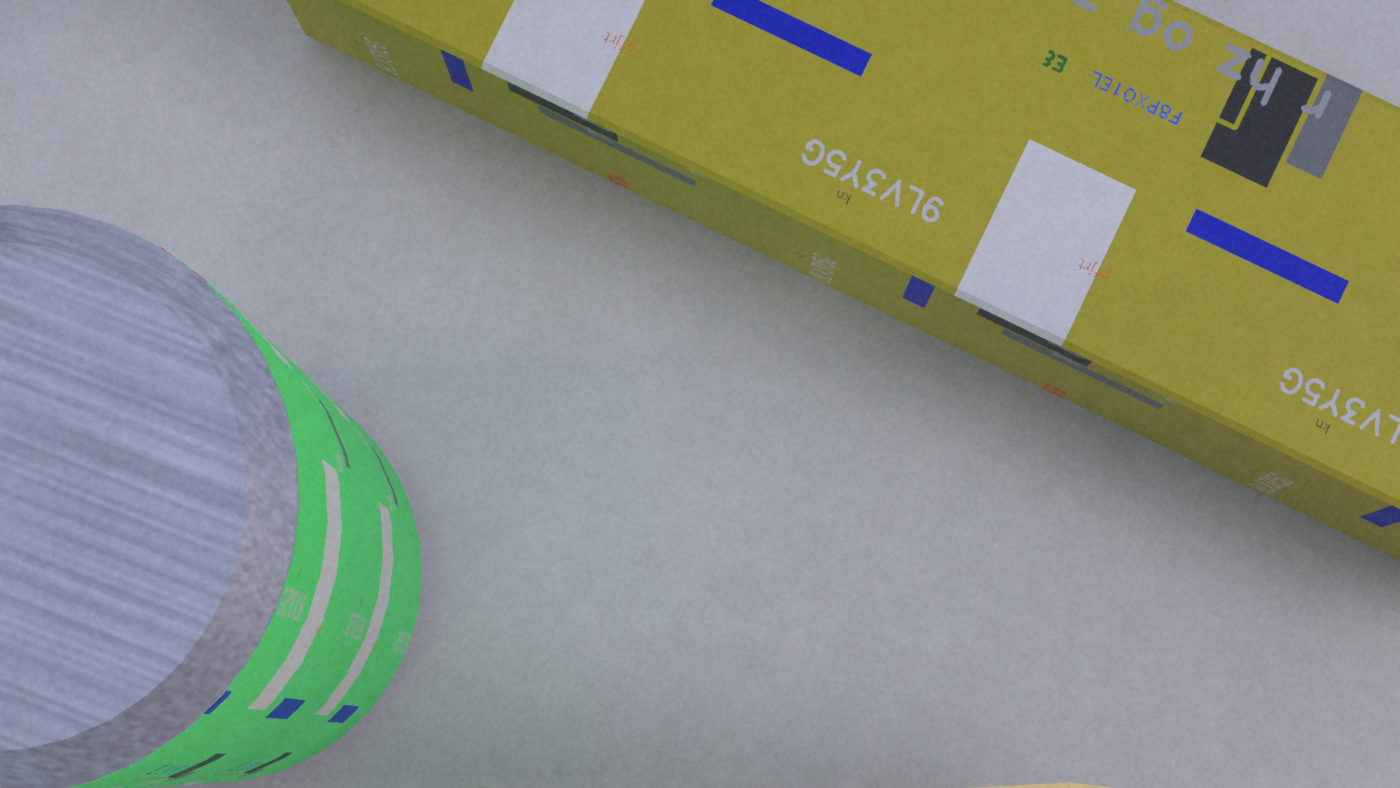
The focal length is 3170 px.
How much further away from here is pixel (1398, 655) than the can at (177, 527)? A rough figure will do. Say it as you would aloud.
Thirteen centimetres
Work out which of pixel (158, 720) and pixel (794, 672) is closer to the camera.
Pixel (158, 720)
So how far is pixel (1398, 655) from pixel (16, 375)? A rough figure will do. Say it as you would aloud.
Twenty centimetres
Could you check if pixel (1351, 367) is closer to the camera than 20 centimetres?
No
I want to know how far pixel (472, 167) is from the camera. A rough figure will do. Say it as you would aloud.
Forty-two centimetres
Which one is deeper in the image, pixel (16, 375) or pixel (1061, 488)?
Pixel (1061, 488)
